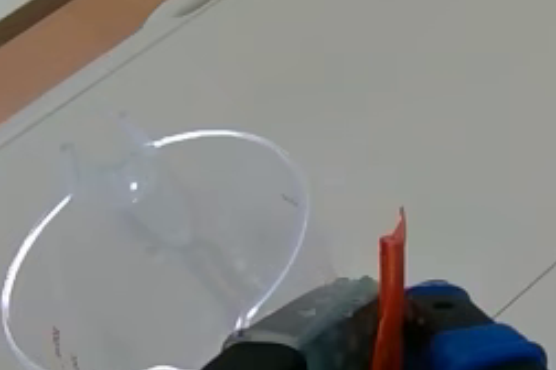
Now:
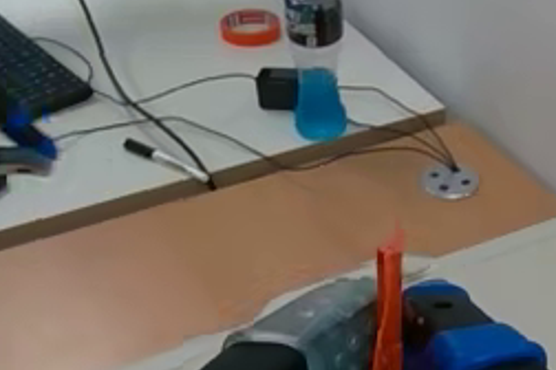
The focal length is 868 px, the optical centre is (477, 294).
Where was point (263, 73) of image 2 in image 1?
out of view
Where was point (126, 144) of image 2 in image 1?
out of view
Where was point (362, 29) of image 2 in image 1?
out of view
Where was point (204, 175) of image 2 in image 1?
out of view
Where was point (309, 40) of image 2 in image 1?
out of view
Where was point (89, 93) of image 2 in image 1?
out of view
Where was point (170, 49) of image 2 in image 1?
out of view
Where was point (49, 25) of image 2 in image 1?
out of view
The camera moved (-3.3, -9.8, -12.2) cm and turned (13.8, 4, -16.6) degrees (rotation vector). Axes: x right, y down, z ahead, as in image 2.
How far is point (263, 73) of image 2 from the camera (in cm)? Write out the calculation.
In image 1: out of view, so can't triangulate
Depth ≈ 117.2 cm
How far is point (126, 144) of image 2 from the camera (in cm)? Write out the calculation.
In image 1: out of view, so can't triangulate
Depth ≈ 109.6 cm
